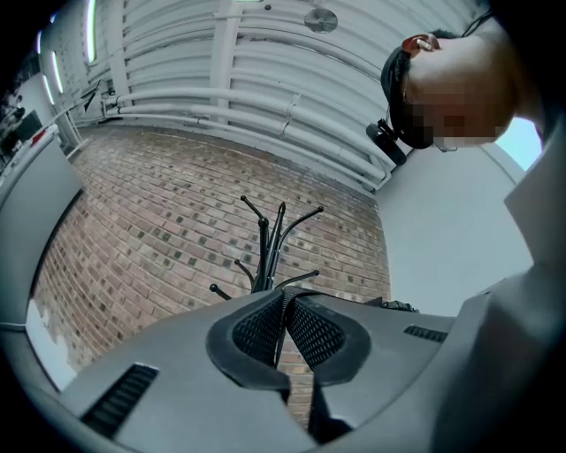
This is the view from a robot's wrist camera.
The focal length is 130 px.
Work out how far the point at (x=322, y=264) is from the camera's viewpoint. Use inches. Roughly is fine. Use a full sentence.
The distance between the lens and the point at (x=322, y=264) is 30in.

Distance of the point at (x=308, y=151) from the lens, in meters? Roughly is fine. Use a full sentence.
In camera coordinates, the point at (x=308, y=151) has a depth of 1.08m.

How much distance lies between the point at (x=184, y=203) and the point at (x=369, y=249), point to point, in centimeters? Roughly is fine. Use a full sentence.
The estimated distance from the point at (x=369, y=249) to the point at (x=184, y=203) is 132cm.

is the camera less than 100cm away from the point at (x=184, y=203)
Yes

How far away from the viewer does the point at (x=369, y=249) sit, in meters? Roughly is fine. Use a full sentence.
Looking through the camera, the point at (x=369, y=249) is about 0.92m away.

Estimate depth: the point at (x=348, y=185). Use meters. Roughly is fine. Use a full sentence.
The estimated depth of the point at (x=348, y=185) from the camera is 1.28m.

